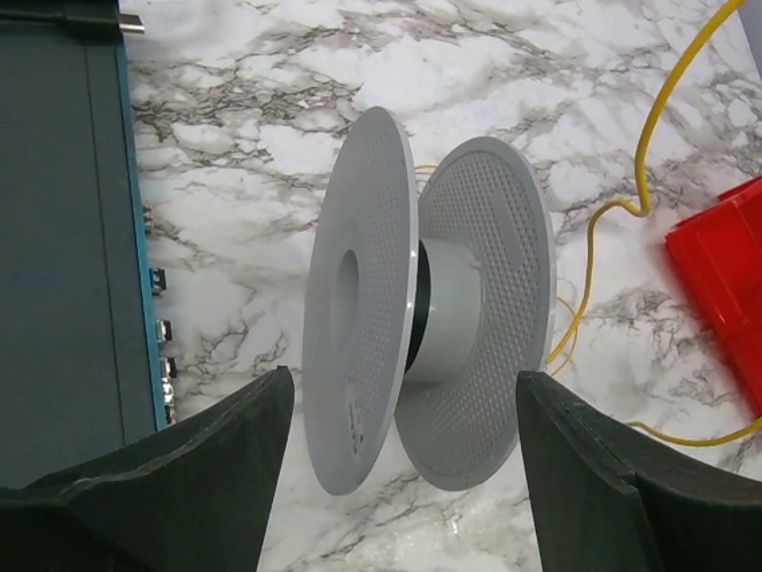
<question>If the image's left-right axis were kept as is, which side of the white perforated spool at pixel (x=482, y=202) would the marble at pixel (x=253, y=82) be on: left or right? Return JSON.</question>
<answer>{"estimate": "left"}</answer>
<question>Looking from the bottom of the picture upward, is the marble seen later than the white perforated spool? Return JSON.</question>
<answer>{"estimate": "yes"}</answer>
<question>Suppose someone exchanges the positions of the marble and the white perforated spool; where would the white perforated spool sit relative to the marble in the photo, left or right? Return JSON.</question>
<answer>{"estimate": "left"}</answer>
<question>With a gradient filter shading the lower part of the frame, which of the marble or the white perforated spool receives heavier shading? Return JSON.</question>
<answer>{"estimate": "the white perforated spool"}</answer>
